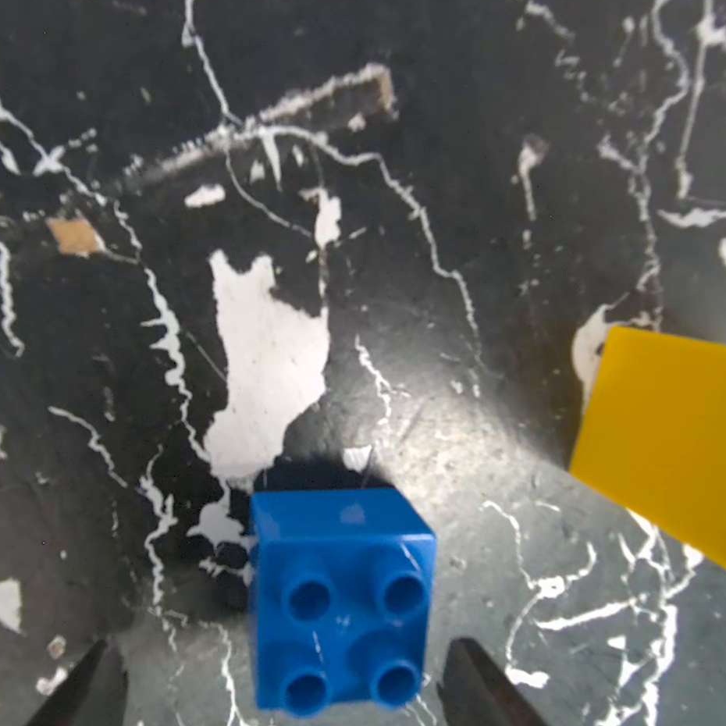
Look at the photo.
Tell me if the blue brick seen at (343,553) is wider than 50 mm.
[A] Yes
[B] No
B
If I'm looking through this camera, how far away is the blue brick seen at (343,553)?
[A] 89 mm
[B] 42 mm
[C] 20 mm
A
